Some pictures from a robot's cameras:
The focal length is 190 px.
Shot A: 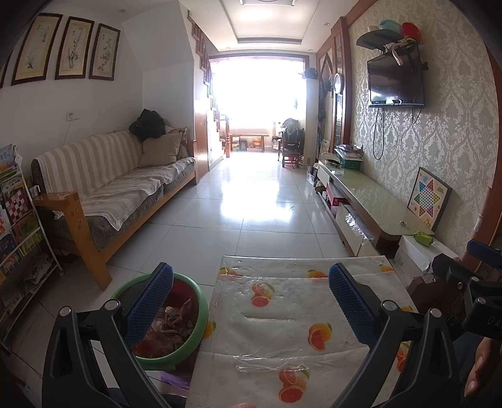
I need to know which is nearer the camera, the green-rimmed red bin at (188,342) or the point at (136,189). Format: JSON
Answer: {"result": "green-rimmed red bin at (188,342)"}
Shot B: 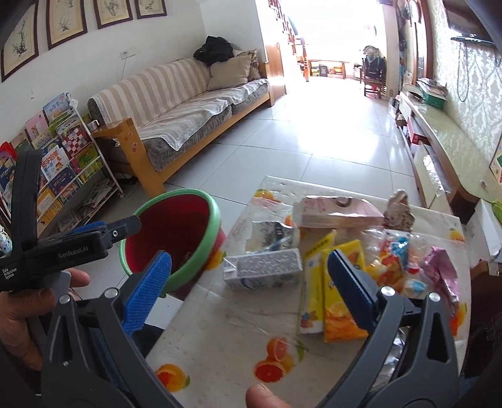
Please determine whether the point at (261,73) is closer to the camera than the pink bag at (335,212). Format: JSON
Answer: {"result": false}
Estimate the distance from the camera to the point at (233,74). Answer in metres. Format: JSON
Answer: {"result_m": 1.79}
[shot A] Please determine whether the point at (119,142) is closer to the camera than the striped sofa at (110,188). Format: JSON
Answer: {"result": false}
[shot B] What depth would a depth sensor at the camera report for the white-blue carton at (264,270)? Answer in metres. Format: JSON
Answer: {"result_m": 0.25}
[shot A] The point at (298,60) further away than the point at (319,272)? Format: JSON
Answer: {"result": true}
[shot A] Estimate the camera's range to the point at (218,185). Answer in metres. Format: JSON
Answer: {"result_m": 2.46}
